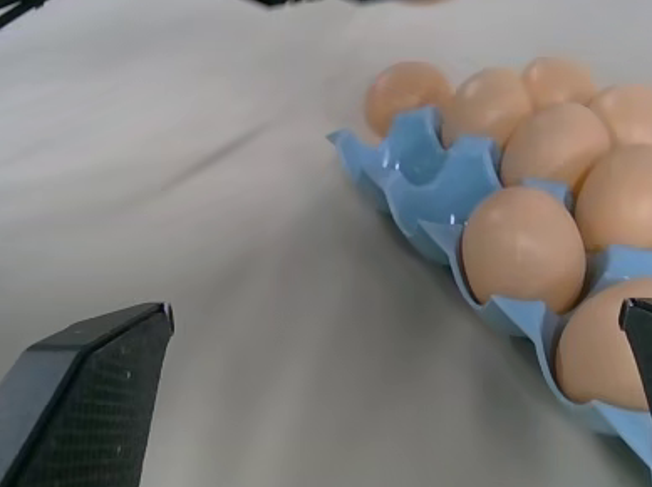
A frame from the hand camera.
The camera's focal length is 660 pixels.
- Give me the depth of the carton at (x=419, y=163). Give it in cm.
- Depth: 32.0 centimeters.
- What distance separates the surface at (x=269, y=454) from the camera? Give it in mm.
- About 215 millimeters.
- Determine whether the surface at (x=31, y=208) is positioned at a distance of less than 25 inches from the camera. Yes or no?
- yes
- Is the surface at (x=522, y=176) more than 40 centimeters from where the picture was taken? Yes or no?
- no
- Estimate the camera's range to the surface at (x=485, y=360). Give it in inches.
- It's roughly 9.6 inches from the lens.
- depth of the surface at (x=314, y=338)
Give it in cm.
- 25.6 centimeters.
